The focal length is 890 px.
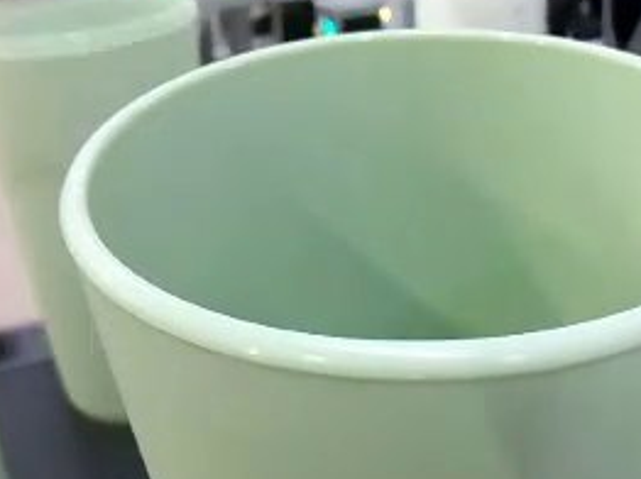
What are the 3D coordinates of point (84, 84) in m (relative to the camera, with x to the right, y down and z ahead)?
(-0.077, -0.050, 0.282)

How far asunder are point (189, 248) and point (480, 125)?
0.148ft

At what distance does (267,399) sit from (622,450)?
0.031m

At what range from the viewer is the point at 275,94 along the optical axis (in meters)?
0.123

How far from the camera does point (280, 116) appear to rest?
0.125 meters

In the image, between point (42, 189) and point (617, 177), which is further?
point (42, 189)

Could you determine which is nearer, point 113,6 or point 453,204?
point 453,204

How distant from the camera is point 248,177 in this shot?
12.5 centimetres

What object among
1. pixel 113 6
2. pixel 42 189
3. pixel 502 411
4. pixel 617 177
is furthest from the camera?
pixel 113 6

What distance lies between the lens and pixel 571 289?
5.09 inches

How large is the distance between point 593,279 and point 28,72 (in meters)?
0.212

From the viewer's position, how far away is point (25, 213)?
313mm

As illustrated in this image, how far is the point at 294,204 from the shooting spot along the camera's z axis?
0.131 metres

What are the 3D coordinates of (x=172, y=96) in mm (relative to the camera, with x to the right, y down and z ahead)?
(-19, -18, 113)

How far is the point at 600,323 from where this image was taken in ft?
0.221

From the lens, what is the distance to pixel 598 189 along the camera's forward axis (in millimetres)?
120

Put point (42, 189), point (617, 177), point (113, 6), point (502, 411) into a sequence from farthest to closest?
point (113, 6)
point (42, 189)
point (617, 177)
point (502, 411)

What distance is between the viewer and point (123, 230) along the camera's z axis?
10.5 cm

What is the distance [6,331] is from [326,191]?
0.318 meters

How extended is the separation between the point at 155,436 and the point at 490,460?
0.034 meters

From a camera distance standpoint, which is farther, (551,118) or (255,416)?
(551,118)

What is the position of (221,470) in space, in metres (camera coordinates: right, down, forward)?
(-0.009, 0.021, 0.079)

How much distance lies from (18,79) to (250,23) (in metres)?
1.894
